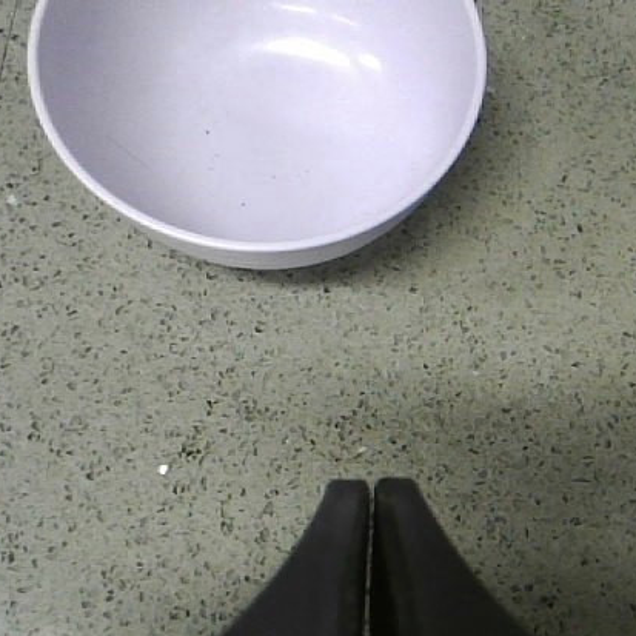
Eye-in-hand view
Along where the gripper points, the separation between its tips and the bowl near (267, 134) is 7.1 inches.
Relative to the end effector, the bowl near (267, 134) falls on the left.
